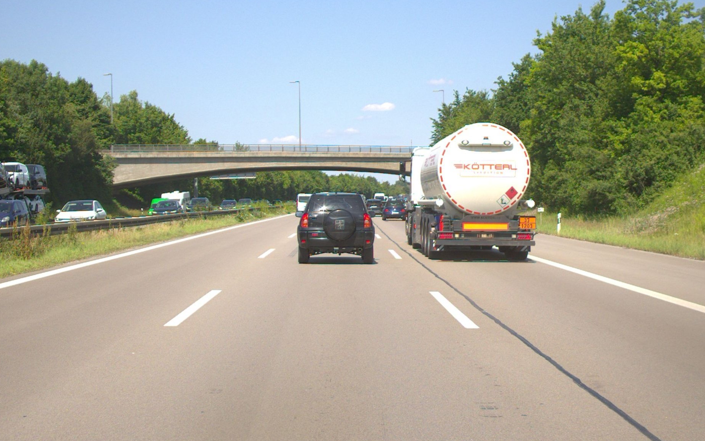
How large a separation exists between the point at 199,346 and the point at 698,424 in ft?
18.8

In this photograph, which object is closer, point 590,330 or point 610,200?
point 590,330

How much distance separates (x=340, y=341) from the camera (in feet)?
45.3

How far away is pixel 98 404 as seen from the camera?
31.5 feet

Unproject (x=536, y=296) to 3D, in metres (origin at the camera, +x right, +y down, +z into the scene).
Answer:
(2.93, 1.20, 20.70)

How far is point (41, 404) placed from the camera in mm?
9502

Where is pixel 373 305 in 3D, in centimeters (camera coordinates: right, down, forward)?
(30, 119, 1835)

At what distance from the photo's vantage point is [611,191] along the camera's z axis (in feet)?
218

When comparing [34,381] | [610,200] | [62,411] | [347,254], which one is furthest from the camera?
[610,200]

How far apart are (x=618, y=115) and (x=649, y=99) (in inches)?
152

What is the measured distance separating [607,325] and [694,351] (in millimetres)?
2682

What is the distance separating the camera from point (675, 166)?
209 ft

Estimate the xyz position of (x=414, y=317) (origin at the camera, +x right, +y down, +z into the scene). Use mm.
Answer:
(791, 1237, 16685)

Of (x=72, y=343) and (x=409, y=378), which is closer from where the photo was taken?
(x=409, y=378)

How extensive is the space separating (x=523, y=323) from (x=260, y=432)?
8105 mm

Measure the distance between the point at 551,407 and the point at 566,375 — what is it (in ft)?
5.79

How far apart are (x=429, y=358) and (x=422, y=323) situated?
3.35m

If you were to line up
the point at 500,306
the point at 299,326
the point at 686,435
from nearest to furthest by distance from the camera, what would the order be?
the point at 686,435 → the point at 299,326 → the point at 500,306

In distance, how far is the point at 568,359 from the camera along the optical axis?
12598mm

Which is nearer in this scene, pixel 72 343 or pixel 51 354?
pixel 51 354

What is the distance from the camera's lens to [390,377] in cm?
1113

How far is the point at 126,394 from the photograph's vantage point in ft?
33.3

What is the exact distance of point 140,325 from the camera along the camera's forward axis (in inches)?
597
